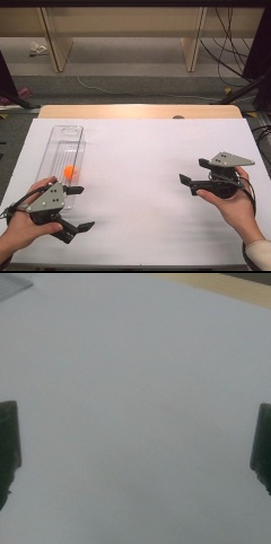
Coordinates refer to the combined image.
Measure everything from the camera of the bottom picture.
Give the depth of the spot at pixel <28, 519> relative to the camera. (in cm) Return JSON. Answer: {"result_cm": 18.6}
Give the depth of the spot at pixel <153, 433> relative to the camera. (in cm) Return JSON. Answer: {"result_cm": 23.5}
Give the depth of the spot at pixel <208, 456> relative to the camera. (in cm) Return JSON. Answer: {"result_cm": 22.1}
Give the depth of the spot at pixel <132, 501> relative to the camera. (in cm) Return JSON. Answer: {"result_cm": 19.6}
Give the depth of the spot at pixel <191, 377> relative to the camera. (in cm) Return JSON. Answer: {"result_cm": 27.8}
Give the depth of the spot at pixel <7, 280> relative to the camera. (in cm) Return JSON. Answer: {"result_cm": 37.3}
